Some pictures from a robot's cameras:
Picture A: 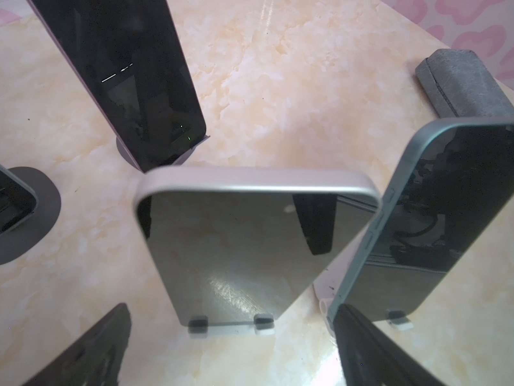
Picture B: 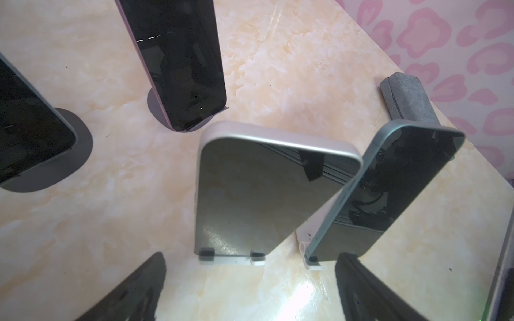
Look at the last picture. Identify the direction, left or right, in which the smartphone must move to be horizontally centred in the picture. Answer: right
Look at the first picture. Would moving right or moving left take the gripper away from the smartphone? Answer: left
